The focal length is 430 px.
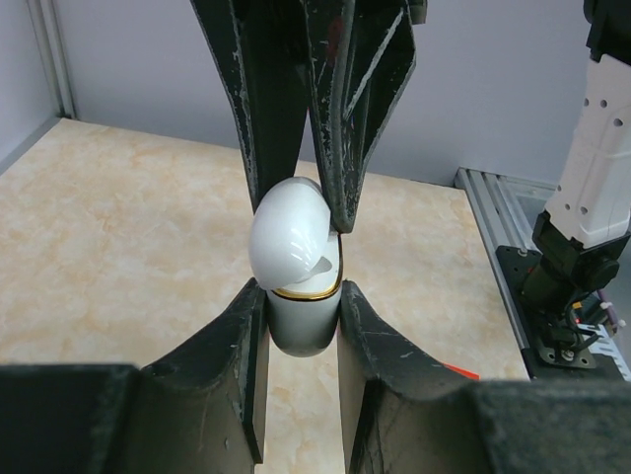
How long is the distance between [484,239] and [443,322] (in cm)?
20.0

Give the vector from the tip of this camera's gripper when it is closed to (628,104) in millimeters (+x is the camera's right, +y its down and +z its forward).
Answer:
(253, -125, 193)

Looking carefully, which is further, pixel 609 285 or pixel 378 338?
pixel 609 285

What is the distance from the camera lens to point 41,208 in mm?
544

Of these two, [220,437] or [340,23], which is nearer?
[220,437]

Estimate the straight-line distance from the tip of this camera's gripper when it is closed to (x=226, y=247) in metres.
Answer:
0.419

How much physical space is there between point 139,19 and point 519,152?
68.6 cm

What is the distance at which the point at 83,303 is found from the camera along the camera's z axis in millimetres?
452

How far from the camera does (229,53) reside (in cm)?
13.2

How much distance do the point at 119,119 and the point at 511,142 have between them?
0.713 metres

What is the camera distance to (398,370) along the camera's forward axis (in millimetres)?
74

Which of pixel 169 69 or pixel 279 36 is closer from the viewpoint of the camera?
pixel 279 36

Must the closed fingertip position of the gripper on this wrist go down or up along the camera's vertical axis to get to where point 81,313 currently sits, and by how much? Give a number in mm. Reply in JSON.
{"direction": "down", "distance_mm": 62}

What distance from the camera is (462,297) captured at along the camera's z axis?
1.845 feet

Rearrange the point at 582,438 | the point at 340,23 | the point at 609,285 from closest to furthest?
the point at 582,438, the point at 340,23, the point at 609,285

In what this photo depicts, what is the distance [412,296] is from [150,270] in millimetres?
326

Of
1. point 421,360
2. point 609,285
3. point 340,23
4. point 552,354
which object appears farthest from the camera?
point 609,285

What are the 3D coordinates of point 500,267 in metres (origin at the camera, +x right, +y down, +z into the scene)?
(0.264, 0.043, 0.616)

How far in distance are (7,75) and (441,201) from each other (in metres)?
0.698

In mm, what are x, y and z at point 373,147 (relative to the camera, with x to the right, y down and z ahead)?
(21, -33, 160)

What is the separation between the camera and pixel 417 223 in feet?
2.173

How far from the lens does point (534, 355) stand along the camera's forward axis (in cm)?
50.6

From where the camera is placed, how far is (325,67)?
124mm

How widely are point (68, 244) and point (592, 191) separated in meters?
0.577

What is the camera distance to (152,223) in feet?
1.836

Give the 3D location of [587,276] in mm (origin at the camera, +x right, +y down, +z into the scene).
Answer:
(299, 43, 474)

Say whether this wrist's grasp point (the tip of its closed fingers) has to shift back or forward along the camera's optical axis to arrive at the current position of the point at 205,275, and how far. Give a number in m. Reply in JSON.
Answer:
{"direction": "forward", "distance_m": 0.363}
